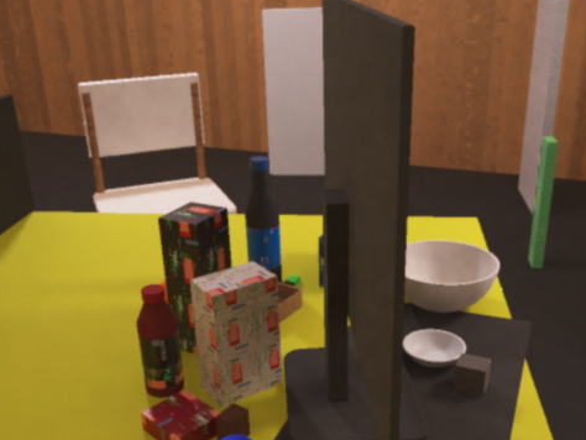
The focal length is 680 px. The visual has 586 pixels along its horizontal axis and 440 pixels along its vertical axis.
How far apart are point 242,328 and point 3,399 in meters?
0.351

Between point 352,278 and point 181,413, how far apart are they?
27.4cm

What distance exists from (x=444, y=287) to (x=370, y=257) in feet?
1.433

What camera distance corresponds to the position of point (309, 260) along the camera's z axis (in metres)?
1.312

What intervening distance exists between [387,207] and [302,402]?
1.389ft

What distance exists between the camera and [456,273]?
1.175 meters

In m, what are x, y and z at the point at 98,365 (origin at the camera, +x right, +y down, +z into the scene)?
(-0.286, 0.213, 0.982)

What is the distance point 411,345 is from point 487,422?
180mm

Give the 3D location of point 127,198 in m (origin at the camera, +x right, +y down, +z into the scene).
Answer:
(-0.585, -0.077, 2.406)

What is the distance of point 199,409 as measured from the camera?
2.716 ft

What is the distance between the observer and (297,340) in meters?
1.030

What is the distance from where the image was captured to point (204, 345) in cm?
87.5

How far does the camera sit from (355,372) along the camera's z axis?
0.924 metres

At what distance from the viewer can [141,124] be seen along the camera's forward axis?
8.066ft

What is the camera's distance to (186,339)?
99.9 centimetres

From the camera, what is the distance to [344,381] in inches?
33.54

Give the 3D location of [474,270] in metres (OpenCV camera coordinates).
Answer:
(0.310, 0.086, 1.157)
